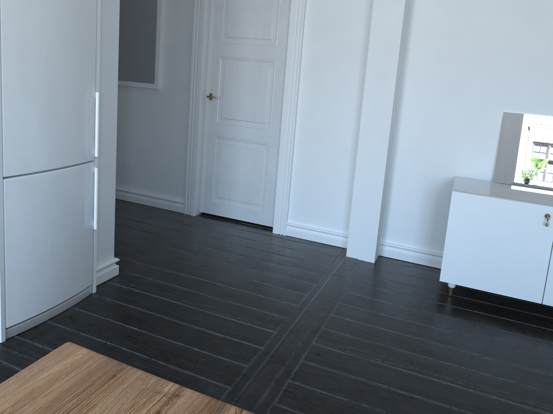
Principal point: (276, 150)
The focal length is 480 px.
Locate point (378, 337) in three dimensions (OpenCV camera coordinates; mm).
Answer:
(563, 1030, 2618)

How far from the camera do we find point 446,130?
11.6 ft

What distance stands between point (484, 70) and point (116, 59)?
2494mm

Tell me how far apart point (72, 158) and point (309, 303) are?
162 cm

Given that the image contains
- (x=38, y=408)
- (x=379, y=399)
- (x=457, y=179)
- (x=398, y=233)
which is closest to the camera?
(x=38, y=408)

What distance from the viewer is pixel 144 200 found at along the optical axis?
4670 millimetres

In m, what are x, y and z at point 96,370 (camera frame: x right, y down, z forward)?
(-0.40, 0.49, 1.05)

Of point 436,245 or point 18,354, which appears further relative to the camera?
point 436,245

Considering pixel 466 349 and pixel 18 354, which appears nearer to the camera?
pixel 18 354

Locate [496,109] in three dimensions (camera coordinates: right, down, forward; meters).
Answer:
(1.56, -0.29, 3.39)

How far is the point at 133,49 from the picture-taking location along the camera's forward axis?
177 inches

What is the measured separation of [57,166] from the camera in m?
2.44

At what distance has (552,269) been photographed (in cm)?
287

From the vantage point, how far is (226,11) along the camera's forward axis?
4170 millimetres

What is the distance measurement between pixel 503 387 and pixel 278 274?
1526 mm

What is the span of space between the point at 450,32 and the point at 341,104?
961mm

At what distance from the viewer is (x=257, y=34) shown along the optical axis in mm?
4075

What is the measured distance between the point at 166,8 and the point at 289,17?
1.19 m

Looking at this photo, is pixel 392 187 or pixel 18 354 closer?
pixel 18 354

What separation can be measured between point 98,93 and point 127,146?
2162 mm

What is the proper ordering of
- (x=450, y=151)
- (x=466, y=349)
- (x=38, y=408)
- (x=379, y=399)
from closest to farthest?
(x=38, y=408), (x=379, y=399), (x=466, y=349), (x=450, y=151)

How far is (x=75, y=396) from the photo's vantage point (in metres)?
0.97

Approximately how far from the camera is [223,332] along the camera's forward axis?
8.35ft
